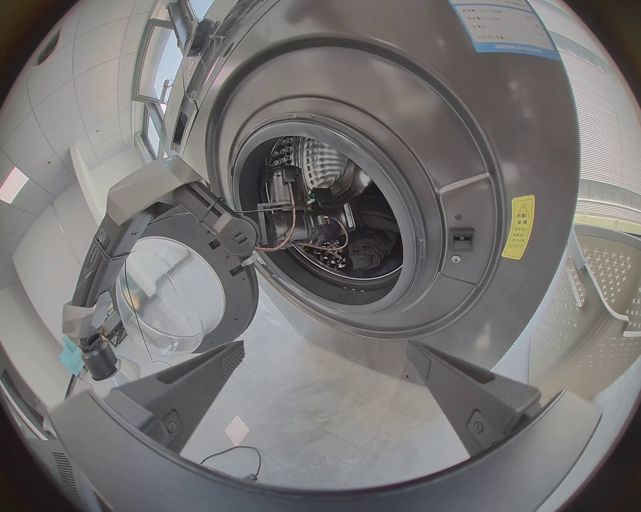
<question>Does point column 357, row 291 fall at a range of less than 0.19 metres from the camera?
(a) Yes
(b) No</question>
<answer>(b) No</answer>
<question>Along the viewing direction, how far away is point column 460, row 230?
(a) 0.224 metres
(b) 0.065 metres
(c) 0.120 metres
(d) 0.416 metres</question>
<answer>(c) 0.120 metres</answer>
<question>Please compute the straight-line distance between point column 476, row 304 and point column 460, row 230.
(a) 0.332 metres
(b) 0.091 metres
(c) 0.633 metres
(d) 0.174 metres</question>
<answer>(b) 0.091 metres</answer>
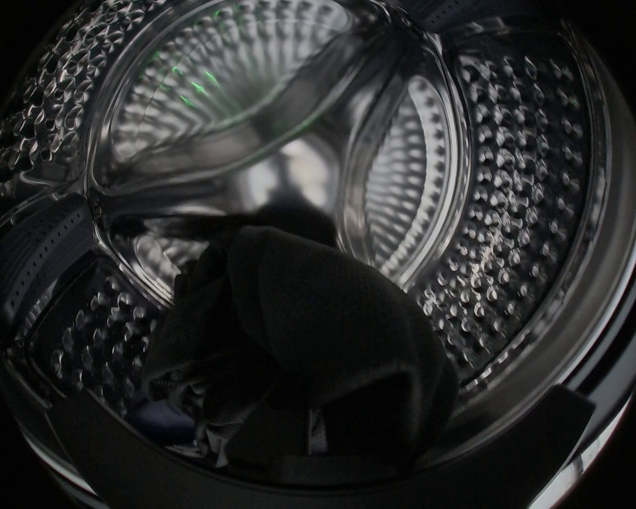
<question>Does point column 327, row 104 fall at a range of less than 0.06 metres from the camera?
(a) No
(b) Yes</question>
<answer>(a) No</answer>
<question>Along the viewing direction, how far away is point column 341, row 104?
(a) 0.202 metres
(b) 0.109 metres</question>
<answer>(b) 0.109 metres</answer>
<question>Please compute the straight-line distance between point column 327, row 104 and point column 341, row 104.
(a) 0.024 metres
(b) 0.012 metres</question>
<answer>(b) 0.012 metres</answer>
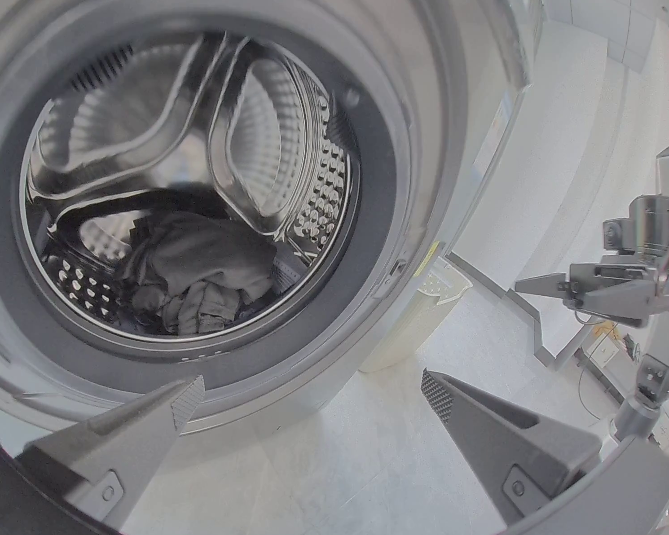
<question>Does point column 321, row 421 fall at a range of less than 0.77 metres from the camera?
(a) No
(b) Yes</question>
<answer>(b) Yes</answer>
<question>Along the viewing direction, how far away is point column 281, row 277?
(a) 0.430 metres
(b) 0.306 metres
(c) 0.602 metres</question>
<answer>(b) 0.306 metres</answer>
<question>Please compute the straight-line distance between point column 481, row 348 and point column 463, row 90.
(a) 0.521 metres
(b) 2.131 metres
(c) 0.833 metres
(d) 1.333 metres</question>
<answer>(d) 1.333 metres</answer>
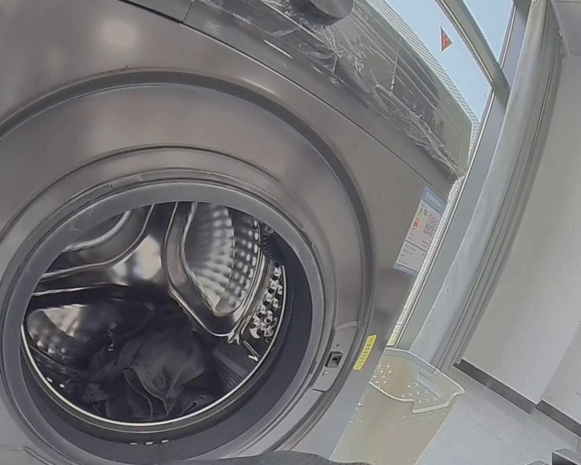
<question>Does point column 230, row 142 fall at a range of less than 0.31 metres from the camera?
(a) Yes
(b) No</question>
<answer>(a) Yes</answer>
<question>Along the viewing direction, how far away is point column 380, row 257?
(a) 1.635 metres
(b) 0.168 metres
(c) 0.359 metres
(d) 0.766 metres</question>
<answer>(c) 0.359 metres</answer>
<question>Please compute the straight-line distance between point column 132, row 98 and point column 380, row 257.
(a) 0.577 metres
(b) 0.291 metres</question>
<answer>(b) 0.291 metres</answer>
